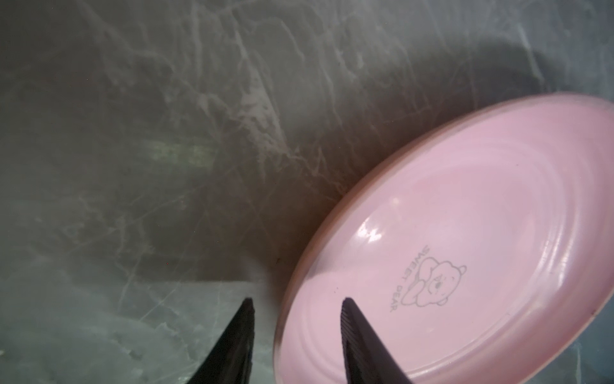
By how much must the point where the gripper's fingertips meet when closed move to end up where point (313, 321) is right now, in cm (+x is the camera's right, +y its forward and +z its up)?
(0.8, 1.9, -1.4)

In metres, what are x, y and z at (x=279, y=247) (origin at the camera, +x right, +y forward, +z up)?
(-0.010, 0.105, -0.027)

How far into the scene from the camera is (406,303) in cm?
12.9

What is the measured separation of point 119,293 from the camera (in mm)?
97

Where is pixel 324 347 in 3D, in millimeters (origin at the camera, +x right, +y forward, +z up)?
(15, 124, -85)

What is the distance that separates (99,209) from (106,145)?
0.025 metres

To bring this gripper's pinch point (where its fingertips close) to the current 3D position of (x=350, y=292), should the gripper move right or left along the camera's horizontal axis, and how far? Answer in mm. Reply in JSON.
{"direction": "right", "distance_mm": 28}

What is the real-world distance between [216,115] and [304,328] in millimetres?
103

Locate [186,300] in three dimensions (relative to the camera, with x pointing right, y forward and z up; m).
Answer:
(-0.055, 0.106, -0.051)

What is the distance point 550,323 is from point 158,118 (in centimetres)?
25.6

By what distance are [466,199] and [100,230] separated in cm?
16.6

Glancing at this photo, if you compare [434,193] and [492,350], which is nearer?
[434,193]

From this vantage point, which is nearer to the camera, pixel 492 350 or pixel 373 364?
pixel 373 364

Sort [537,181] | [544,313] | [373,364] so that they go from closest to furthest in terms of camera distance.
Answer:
[373,364], [537,181], [544,313]

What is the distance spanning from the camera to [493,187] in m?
0.109

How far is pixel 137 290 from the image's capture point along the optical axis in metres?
0.098

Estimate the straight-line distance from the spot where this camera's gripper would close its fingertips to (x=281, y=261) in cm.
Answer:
2.3

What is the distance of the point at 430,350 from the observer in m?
0.150

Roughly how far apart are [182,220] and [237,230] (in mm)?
23

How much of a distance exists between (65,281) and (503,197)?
8.27 inches

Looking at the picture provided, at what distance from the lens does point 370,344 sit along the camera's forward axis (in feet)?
0.223

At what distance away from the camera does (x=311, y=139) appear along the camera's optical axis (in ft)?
0.293

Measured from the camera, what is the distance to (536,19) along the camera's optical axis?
3.52 inches

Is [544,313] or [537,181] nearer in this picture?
[537,181]

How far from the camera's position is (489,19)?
0.086 meters

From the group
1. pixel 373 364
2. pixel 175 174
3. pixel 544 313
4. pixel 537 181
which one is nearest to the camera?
pixel 373 364

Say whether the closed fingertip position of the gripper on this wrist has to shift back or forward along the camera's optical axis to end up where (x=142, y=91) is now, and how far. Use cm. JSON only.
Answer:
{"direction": "back", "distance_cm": 2.2}
